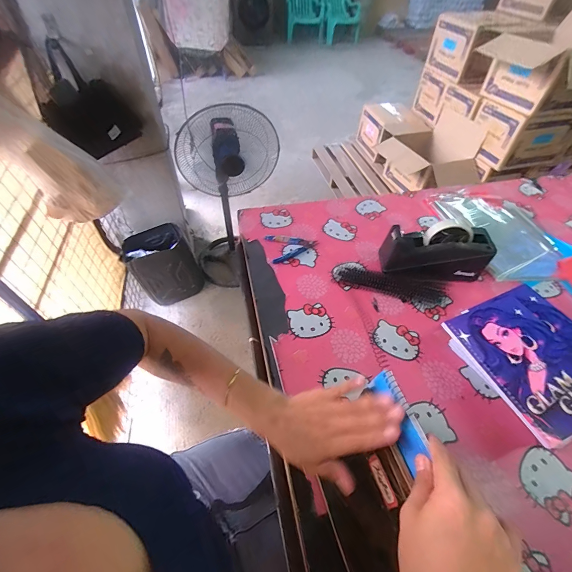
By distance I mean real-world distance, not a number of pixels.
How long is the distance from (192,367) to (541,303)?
589 mm

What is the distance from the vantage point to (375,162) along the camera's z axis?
8.305 ft

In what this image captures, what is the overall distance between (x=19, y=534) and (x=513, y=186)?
1.24 meters

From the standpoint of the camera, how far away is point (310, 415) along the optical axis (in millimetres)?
377

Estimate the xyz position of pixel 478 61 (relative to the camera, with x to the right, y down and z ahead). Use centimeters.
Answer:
(124.6, -145.8, 198.1)

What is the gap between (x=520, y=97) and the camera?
1743 mm

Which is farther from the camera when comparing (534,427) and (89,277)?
(89,277)

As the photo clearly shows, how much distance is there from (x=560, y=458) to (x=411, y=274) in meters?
0.37

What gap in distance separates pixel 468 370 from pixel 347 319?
0.725ft

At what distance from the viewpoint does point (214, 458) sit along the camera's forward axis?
616mm

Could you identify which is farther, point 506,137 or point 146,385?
point 506,137

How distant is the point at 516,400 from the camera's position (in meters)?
0.42

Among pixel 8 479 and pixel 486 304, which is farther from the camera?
pixel 486 304

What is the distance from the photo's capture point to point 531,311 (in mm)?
516

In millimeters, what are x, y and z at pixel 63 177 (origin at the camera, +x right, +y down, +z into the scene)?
(-662, -322, 907)

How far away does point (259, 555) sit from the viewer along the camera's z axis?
49.7 cm

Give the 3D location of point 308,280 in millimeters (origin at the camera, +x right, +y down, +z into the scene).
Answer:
(47, -11, 647)

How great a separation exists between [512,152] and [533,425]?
6.890ft

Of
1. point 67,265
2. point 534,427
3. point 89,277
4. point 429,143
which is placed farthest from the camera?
point 429,143

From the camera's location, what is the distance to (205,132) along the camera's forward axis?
1229 millimetres

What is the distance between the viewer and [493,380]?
439mm

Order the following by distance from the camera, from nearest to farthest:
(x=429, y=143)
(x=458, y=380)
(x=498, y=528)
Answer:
(x=498, y=528), (x=458, y=380), (x=429, y=143)

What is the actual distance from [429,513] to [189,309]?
155.7 cm
